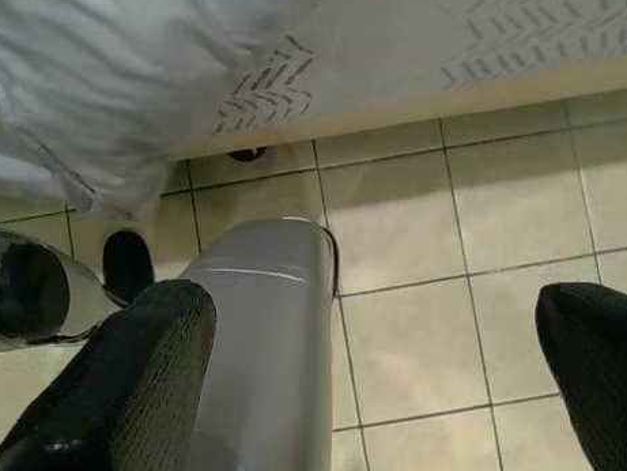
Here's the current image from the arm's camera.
Question: Along the viewing direction, how far away is the tiled floor located at [520, 293]?
Answer: 0.721 m

Question: Could you work out the distance between the spot at pixel [422, 247] and the tiled floor located at [520, 293]?
Answer: 0.145 m

Question: How do the spot at pixel [422, 247] and the spot at pixel [339, 97] compare, which is closer to the camera?
Answer: the spot at pixel [339, 97]

